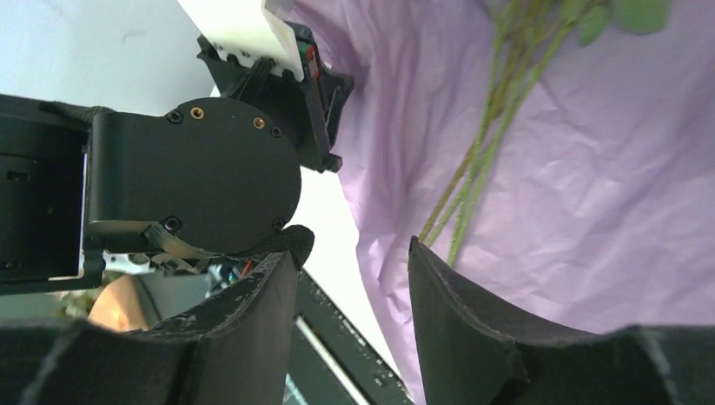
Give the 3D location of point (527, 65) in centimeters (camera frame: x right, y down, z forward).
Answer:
(15.8, -12.7, 34.4)

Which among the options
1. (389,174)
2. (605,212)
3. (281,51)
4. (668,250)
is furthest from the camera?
(389,174)

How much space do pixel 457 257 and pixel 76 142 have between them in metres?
0.314

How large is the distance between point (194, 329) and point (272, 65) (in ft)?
0.558

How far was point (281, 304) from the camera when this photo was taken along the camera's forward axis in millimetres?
104

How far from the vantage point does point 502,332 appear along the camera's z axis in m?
0.066

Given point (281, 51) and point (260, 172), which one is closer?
point (260, 172)

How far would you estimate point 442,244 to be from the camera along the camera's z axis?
0.380 m

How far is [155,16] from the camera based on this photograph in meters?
0.584

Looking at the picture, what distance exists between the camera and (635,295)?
0.881 ft

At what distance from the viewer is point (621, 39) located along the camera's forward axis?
30.3 centimetres

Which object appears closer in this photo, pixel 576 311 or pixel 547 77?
pixel 576 311

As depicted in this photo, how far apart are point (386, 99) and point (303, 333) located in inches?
11.93

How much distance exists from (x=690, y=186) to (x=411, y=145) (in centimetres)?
23.5

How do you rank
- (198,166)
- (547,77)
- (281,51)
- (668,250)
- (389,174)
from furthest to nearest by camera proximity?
(389,174) > (547,77) > (668,250) > (281,51) > (198,166)

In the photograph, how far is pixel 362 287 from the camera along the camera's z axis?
42.9 centimetres

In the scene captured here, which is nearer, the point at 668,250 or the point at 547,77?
the point at 668,250

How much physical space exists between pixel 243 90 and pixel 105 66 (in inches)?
20.88

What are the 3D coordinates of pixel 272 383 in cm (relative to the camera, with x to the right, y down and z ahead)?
(-2.2, 4.6, 9.5)

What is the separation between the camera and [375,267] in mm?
414

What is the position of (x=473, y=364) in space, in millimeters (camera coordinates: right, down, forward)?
(21, 29, 67)

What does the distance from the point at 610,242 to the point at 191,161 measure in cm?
30.4

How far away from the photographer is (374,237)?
0.415 metres
